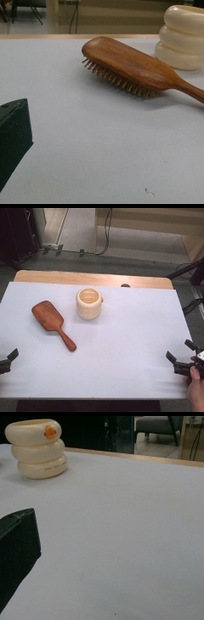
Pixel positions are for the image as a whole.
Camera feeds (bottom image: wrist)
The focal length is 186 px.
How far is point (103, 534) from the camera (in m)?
0.223
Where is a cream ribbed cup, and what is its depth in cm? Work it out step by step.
Location: (38, 447)
Opposite edges: (12, 453), (64, 443)
Apparent span = √((64 - 12)² + (453 - 443)²) = 53 px
True span ≈ 10.0 cm
Distance from the camera = focal length · true span / apparent span = 186 · 10.0 / 53 = 35.1 cm
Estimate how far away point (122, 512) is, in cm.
26.0
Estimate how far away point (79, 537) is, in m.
0.221
